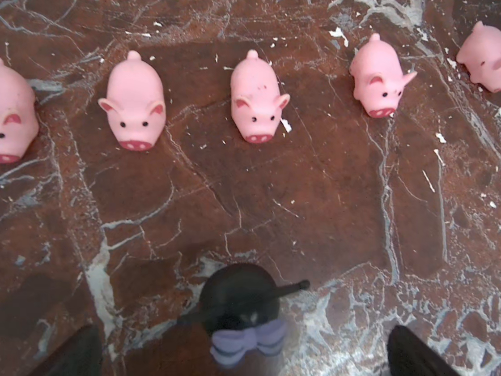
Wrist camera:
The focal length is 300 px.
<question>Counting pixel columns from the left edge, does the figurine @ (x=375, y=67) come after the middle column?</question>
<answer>yes</answer>
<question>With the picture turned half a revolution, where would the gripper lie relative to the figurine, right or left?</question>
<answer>right</answer>
